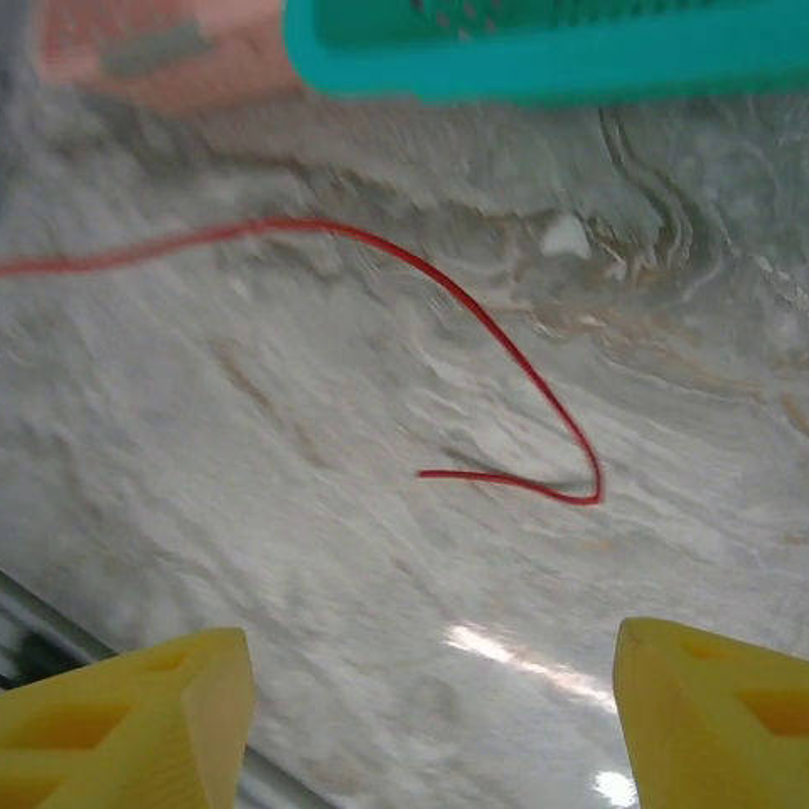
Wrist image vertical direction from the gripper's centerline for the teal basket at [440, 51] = up
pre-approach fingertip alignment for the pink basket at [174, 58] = left 5 inches; up 4 inches
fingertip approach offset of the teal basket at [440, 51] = 6 inches
